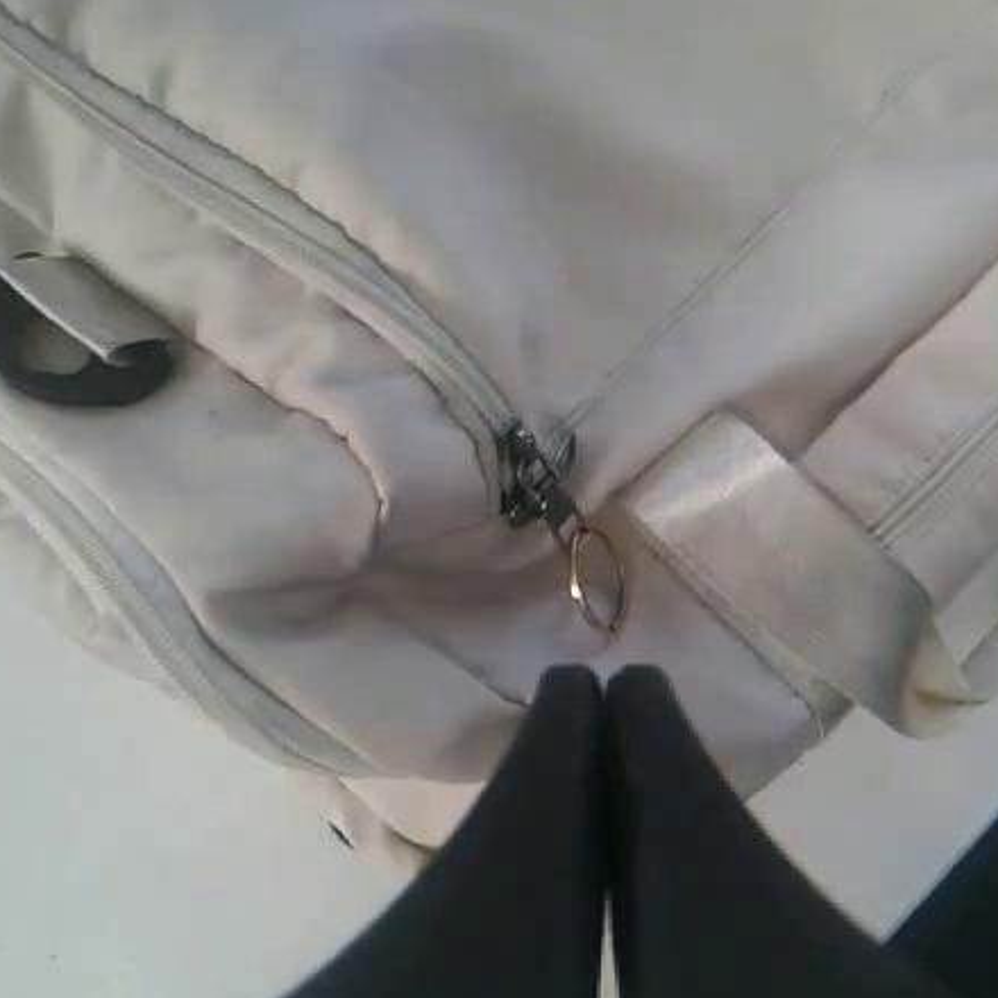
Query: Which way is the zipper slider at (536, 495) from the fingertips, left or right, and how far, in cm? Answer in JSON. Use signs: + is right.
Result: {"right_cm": -1.4}
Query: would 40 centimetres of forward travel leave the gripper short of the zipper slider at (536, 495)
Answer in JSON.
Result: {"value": false}
